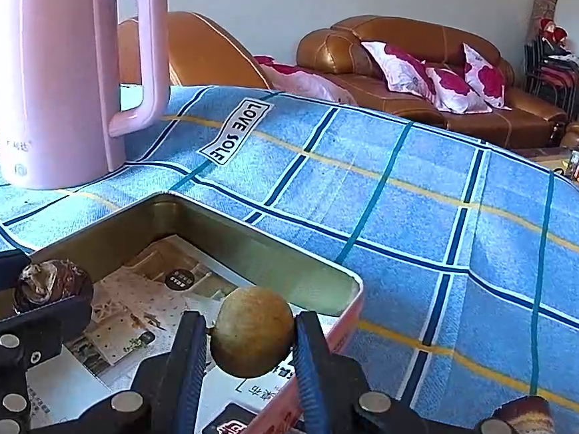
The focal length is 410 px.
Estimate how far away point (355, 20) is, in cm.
238.5
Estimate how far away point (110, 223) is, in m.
0.240
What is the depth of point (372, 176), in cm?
35.0
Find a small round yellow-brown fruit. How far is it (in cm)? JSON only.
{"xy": [252, 331], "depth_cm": 11.1}
